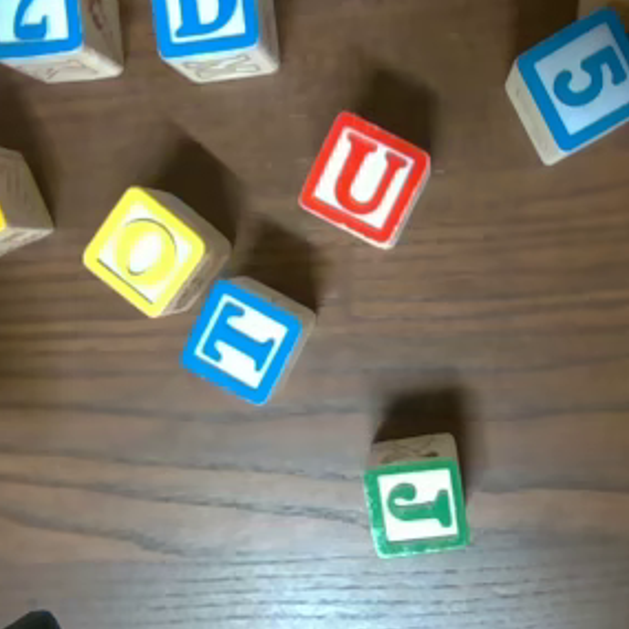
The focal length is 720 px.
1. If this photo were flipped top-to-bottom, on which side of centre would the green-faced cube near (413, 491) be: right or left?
right
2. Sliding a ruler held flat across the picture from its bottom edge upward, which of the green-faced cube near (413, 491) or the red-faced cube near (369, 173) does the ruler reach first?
the green-faced cube
